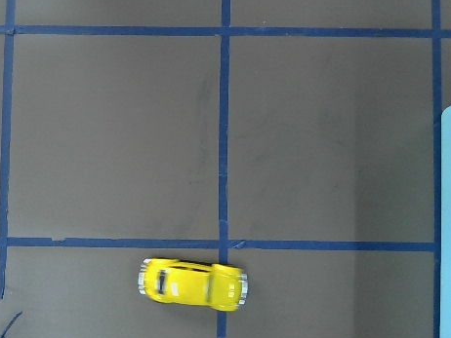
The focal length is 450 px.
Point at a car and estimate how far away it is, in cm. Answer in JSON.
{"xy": [170, 281], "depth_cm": 47.4}
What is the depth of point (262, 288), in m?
0.50
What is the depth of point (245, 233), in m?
0.50
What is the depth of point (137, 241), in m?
0.51
